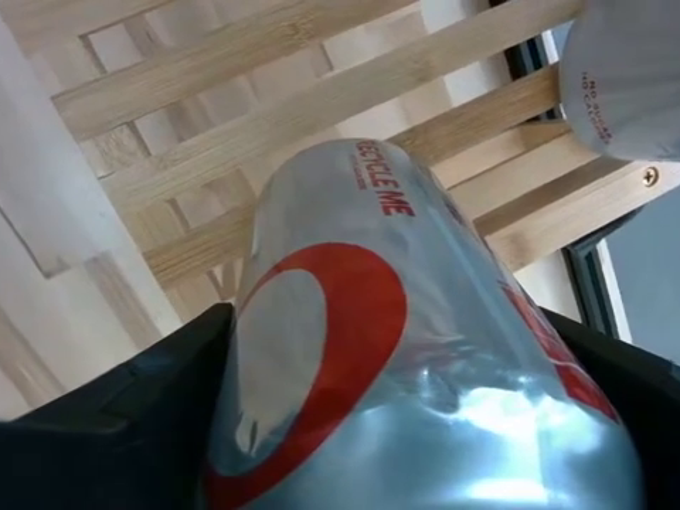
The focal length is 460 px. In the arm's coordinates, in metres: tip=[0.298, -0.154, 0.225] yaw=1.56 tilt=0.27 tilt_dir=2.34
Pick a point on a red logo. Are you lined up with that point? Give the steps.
Red logo: at (367, 284)
Going straight down, the gripper lands at: (394, 329)
Gap right in the image ≈ -0.013 m
Gap up in the image ≈ 0.019 m
Image right, in the arm's axes = (cos(yaw), sin(yaw)) = (cos(1.56), sin(1.56)) = (0.011, 1.000)
Image up, in the arm's axes = (-sin(yaw), cos(yaw)) = (-1.000, 0.011)
Move = gap right × image right + gap up × image up = -0.013 × (0.011, 1.000) + 0.019 × (-1.000, 0.011) = (-0.019, -0.013) m
Target = tip + move = (0.298, -0.154) + (-0.019, -0.013) = (0.279, -0.167) m
Distance to move = √((-0.019)² + (-0.013)²) = 0.023 m
Lined up (within 0.02 m)? 0.023 ≥ 0.02, so no
